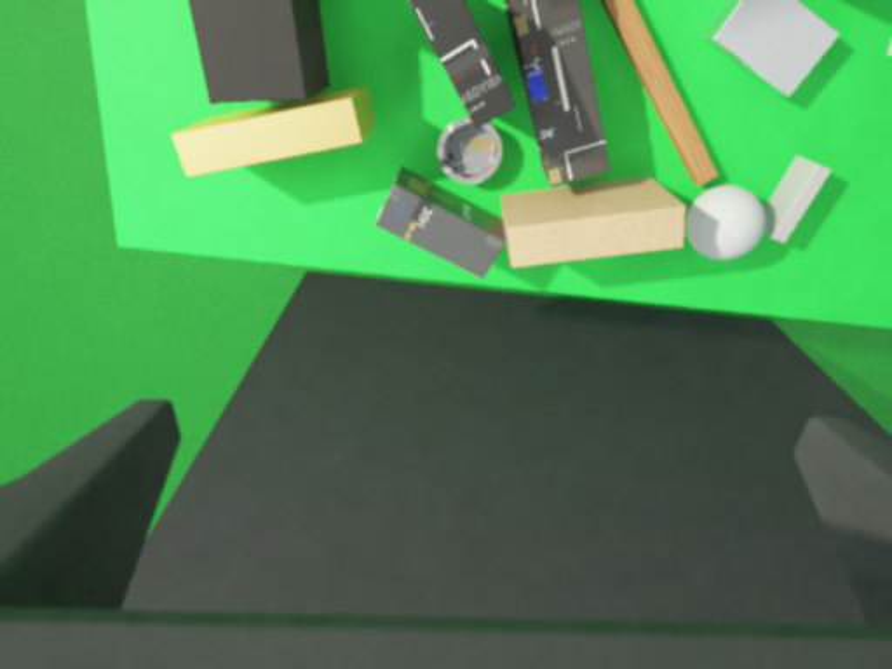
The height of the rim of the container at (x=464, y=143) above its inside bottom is 1.8 cm.
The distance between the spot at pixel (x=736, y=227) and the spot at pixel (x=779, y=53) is 12.1 cm.
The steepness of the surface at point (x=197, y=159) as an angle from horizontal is 0°.
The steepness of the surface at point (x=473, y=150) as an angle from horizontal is 0°.
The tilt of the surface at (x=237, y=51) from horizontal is 0°.
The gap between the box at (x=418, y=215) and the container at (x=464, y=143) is 1.4 cm.
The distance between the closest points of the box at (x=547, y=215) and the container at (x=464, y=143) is 2.2 cm.
